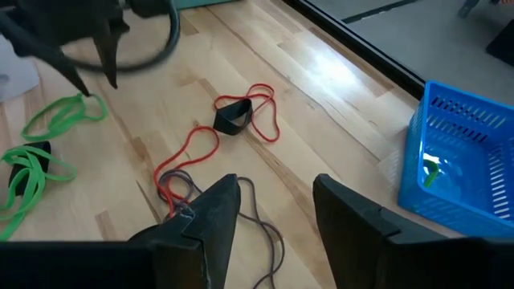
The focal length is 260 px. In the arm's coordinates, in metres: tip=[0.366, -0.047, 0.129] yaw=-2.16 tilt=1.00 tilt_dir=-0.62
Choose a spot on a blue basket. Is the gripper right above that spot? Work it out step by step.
Blue basket: pixel (461, 125)
Spot straight below the gripper: (261, 262)
Offset right in the image: about 0.238 m
Offset up in the image: about 0.148 m
Image right, in the arm's axes = (cos(yaw), sin(yaw)) = (cos(-2.16), sin(-2.16)) = (-0.556, -0.831)
Image up, in the arm's axes = (-sin(yaw), cos(yaw)) = (0.831, -0.556)
Move = offset right * image right + offset up * image up = 0.238 * (-0.556, -0.831) + 0.148 * (0.831, -0.556) = (-0.009, -0.280) m
Goal = tip + move = (0.366, -0.047) + (-0.009, -0.280) = (0.357, -0.327) m
Length of the move = sqrt((-0.009)^2 + (-0.280)^2) = 0.280 m
Lined up (within 0.02 m)? 0.280 >= 0.02, so no
